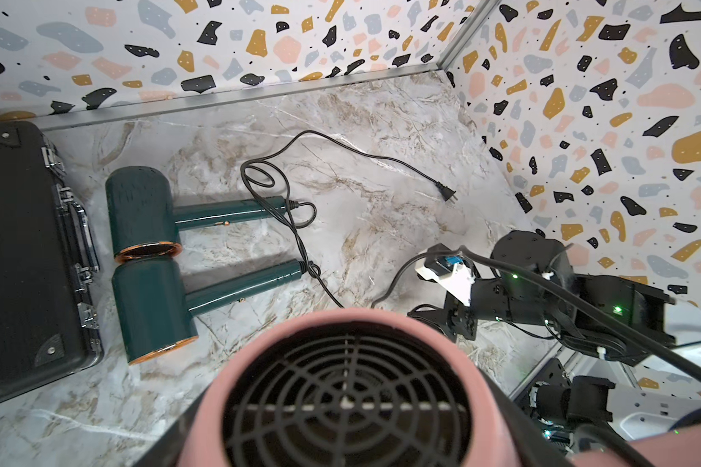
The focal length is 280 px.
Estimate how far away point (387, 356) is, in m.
0.079
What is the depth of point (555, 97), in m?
0.662
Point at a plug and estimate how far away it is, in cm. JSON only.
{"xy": [446, 191], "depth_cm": 64.8}
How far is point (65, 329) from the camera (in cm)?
30.8
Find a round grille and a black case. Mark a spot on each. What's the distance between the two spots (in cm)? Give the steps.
Round grille: pixel (351, 395), depth ≈ 7.0 cm
Black case: pixel (24, 328), depth ≈ 29.6 cm
Difference across the image ≈ 34.6 cm
Depth difference = 29.6 − 7.0 = 22.6 cm
Straight-line distance = √(difference across the image² + depth difference²) = √(34.6² + 22.6²) = 41.3 cm
